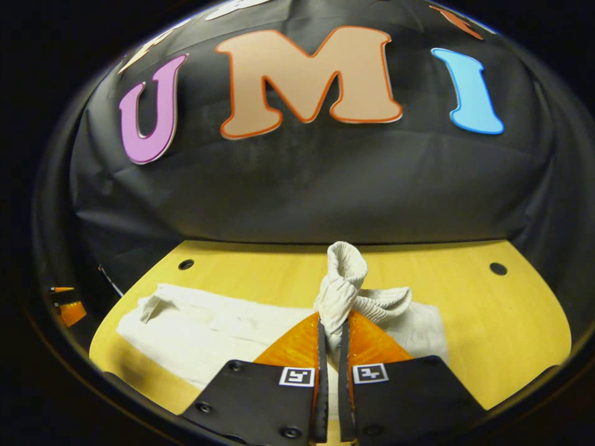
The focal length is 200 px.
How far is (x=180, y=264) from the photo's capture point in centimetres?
68.3

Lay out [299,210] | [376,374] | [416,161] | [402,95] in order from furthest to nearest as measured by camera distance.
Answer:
[299,210] > [416,161] > [402,95] > [376,374]

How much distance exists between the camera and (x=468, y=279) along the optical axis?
15.22 inches

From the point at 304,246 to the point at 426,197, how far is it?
429mm

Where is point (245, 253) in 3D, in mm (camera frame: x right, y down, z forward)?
(-187, 122, 686)

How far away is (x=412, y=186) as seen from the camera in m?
0.443

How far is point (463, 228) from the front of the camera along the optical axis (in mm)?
484

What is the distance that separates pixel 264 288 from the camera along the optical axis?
0.508 metres

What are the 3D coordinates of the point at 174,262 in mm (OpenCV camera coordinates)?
(-524, 178, 702)

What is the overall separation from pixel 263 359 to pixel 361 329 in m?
0.068

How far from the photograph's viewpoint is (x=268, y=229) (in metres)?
0.648

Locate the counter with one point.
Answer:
(502, 334)

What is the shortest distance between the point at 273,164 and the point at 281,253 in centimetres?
32.7

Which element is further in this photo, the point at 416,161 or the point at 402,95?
the point at 416,161

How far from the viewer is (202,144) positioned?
473 mm

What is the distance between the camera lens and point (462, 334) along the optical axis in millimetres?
247

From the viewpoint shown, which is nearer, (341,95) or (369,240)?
(341,95)

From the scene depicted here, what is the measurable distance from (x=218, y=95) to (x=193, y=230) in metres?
0.525

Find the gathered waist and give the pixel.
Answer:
(344,279)
